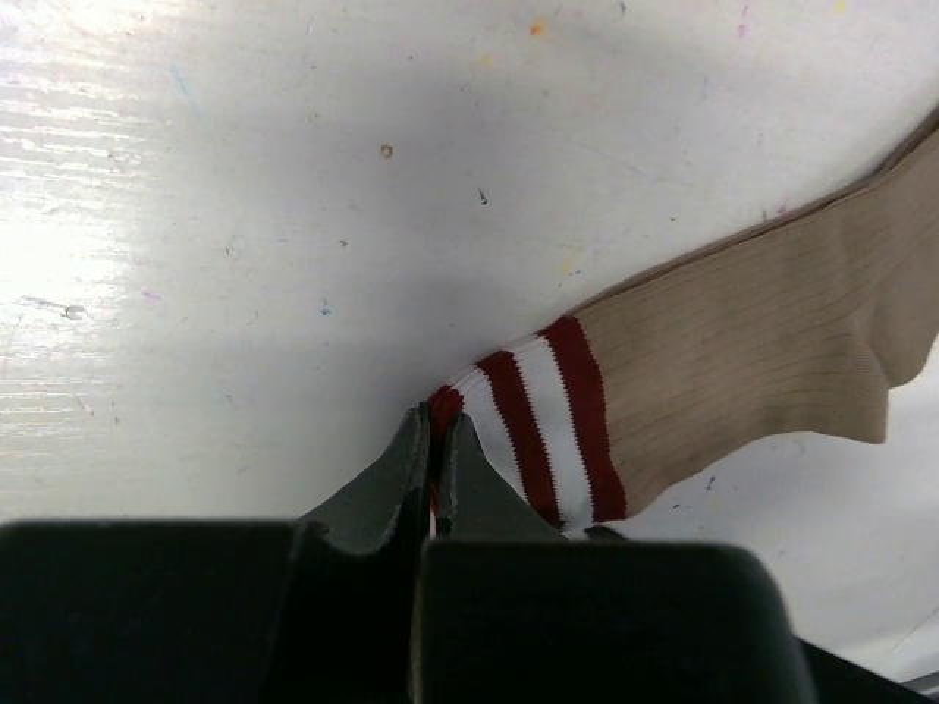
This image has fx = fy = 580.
If this image were rotated 180 degrees, on which side of the sock located at (784, 329) would the striped cuff located at (533, 402) be, left or right?
=> right
Suppose the picture is mirrored left-to-right. Is the sock located at (784, 329) then to the left or right of the striped cuff located at (533, 402)?
=> left
